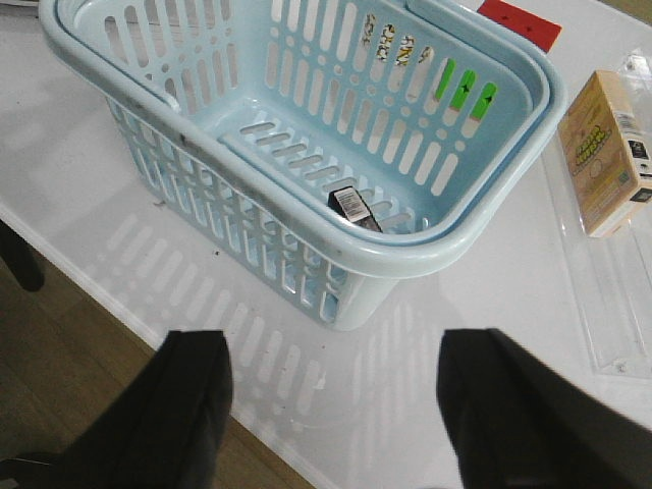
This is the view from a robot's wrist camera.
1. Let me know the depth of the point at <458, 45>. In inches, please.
14.7 inches.
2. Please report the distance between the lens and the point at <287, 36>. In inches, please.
18.6 inches.
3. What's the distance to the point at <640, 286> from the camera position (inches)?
19.1 inches.
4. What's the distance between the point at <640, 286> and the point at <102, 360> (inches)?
42.2 inches.
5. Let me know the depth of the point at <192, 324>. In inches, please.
16.1 inches.
